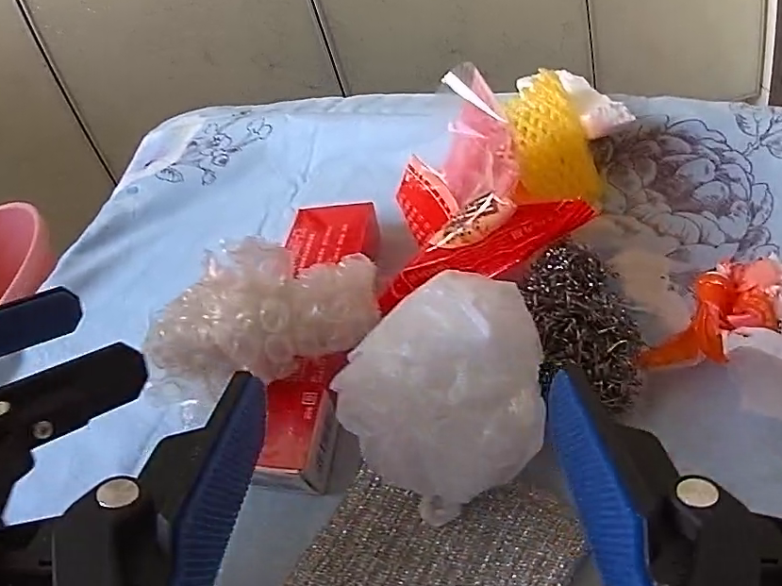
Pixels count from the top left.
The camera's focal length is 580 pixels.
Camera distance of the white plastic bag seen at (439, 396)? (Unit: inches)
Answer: I'd estimate 5.7 in.
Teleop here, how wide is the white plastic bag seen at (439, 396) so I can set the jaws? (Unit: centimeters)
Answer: Probably around 5.9 cm.
